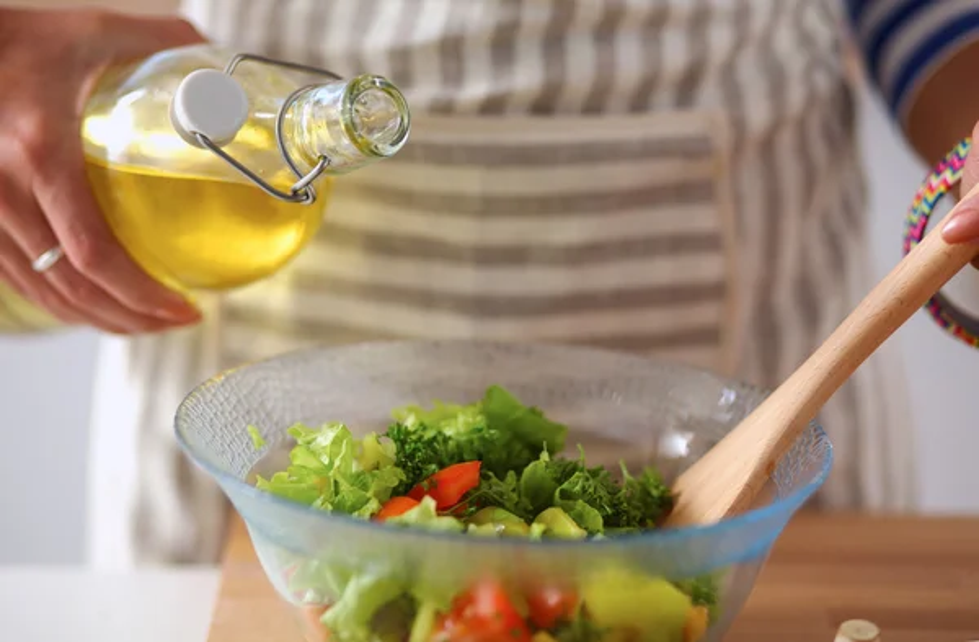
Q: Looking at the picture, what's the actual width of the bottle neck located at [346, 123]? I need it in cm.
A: Approximately 3.3 cm.
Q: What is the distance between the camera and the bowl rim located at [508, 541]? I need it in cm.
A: Approximately 55.8 cm.
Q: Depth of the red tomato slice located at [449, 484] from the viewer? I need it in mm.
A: Approximately 645 mm.
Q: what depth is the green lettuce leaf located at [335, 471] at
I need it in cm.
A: Approximately 64.1 cm.
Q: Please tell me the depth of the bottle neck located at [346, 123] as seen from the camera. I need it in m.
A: Approximately 0.626 m.
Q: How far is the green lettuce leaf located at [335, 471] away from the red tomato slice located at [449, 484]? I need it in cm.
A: Approximately 4.3 cm.
